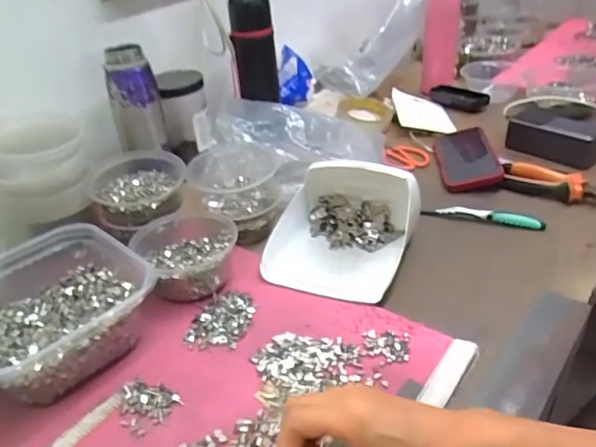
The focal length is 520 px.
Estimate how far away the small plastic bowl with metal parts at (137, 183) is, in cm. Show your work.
Endpoints: (89, 182), (183, 182)
Real size ~ 11.9 cm
Apparent size = 183 - 89 = 94 px
Distance from the camera = focal length * real size / apparent size = 520 * 11.9 / 94 = 65.8 cm
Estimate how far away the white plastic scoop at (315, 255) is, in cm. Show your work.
Endpoints: (369, 162), (316, 295)
Real size ~ 16.7 cm
Apparent size = sqrt((369 - 316)**2 + (295 - 162)**2) = 143 px
Distance from the camera = focal length * real size / apparent size = 520 * 16.7 / 143 = 60.7 cm
